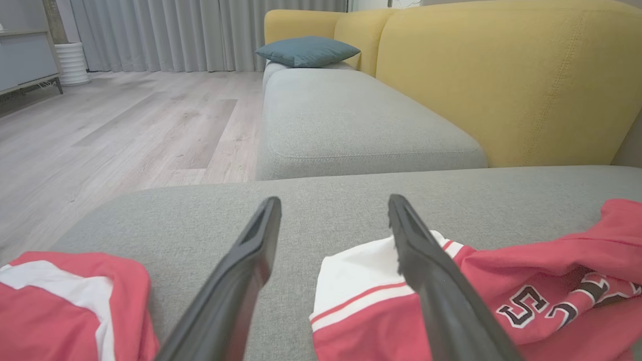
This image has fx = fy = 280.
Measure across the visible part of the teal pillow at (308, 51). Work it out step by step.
Real span ≈ 65.3 cm
Edge pixels: (256, 51), (359, 51)
Span in pixels = 359 − 256 = 103 px
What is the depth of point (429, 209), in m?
0.35
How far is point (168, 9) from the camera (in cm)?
298.1
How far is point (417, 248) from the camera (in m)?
0.08
